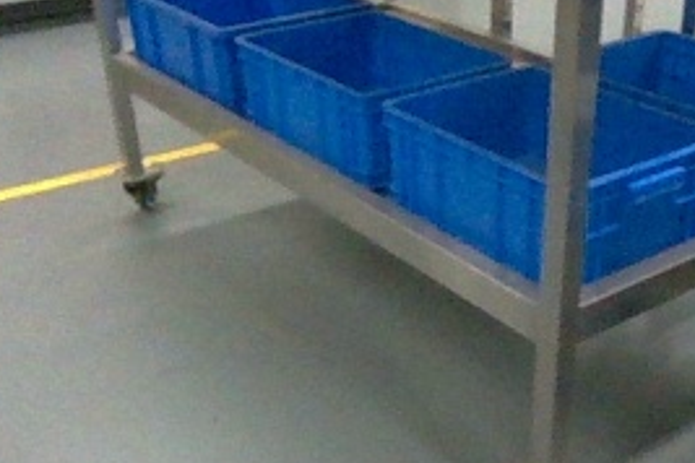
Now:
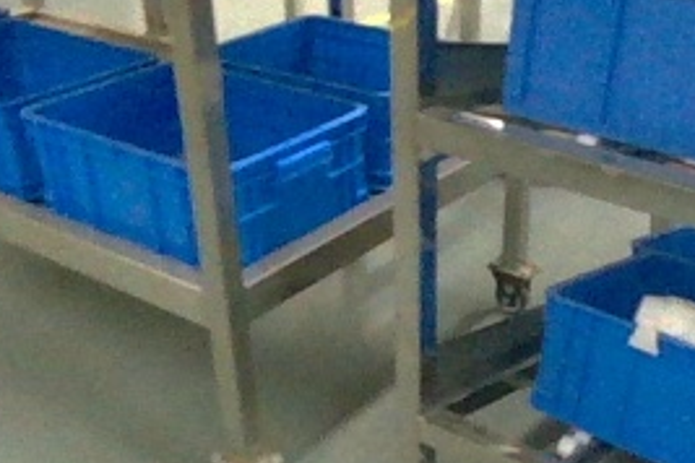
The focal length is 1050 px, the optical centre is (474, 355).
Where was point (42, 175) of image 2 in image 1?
[391, 167]
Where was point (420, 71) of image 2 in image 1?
out of view
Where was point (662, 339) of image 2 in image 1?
out of view
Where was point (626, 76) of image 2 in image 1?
out of view
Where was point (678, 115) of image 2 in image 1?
out of view
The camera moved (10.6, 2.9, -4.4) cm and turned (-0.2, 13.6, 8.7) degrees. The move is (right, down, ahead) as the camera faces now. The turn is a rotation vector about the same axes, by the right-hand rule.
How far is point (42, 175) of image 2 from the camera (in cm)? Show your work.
In image 1: (391, 167)
Lens distortion: small
Corrected for the turn = (391, 167) rotated by (0.2, -13.6, -8.7) degrees = (101, 188)
Parallax in x = 101 - 42 = 59 px
Pixels from centre = 101 - 474 = -373 px
Depth = (focal length × move right - pixels from centre × move ahead) / parallax = (1050 × 10.6 - (-373) × (-4.4)) / 59 = (11130 - 1641.2) / 59 = 9488.8 / 59 = 160.8 cm
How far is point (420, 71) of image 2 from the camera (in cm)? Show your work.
In image 1: out of view, so can't triangulate
Depth ≈ 112.7 cm
